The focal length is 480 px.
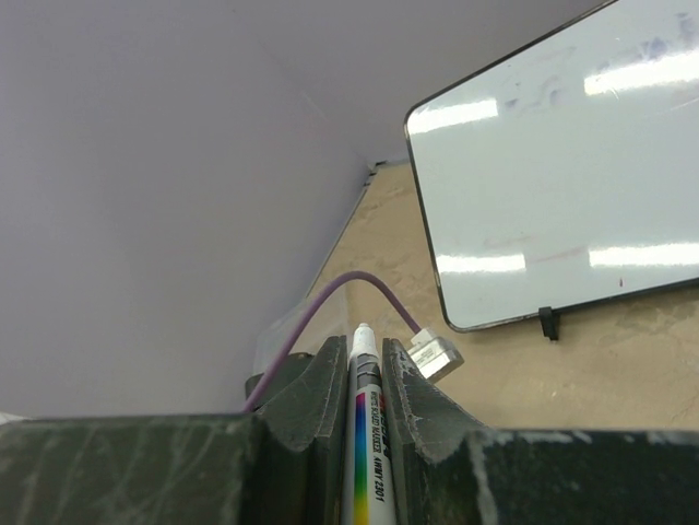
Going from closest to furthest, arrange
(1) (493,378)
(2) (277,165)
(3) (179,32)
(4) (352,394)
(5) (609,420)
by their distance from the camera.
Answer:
(4) (352,394)
(5) (609,420)
(1) (493,378)
(3) (179,32)
(2) (277,165)

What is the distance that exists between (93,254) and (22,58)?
0.275 meters

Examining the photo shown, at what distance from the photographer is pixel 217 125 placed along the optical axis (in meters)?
0.834

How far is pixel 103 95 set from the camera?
28.33 inches

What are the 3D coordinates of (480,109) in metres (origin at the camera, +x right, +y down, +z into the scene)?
(0.154, -0.179, 0.553)

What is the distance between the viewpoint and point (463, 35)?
2.209 feet

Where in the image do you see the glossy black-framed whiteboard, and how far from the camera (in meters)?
(646, 164), 0.439 meters

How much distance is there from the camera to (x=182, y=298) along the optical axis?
79.4 centimetres

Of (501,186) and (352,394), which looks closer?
(352,394)

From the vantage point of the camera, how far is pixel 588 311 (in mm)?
493

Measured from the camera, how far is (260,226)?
2.906ft

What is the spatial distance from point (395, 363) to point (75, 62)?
0.773 meters

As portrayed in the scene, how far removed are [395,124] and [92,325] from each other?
61.5cm

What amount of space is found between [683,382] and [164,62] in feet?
2.690

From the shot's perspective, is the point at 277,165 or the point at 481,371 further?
the point at 277,165

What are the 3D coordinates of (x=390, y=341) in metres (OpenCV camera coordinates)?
(0.012, 0.023, 0.140)

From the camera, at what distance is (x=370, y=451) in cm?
9.4

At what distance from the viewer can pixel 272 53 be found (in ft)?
2.930
